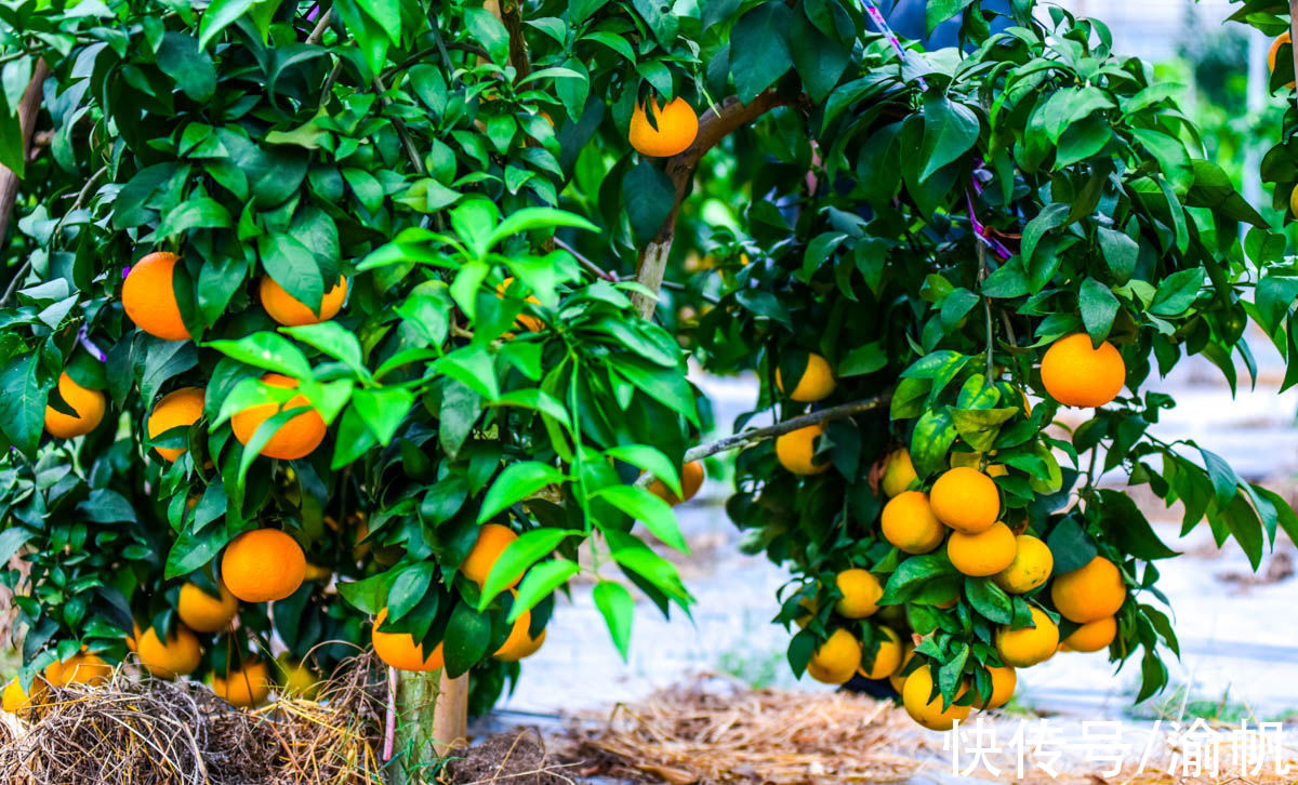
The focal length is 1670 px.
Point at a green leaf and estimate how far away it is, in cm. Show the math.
Pixel: (266, 353)
Edge pixels: (208, 342), (310, 364)
Size in the image = sqrt((310 - 208)^2 + (364 - 342)^2) = 104 px
Actual size: about 7.5 cm
Distance = focal length * actual size / size in the image = 1670 * 7.5 / 104 = 120.4 cm
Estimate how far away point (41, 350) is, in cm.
159.4
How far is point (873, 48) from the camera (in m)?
1.806
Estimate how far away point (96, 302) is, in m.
1.604
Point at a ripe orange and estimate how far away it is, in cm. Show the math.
Pixel: (288, 433)
Edge pixels: (240, 411), (323, 439)
Size in the image = sqrt((323 - 240)^2 + (439 - 411)^2) = 88 px
Actual size: about 7.1 cm
Distance = focal length * actual size / size in the image = 1670 * 7.1 / 88 = 134.7 cm
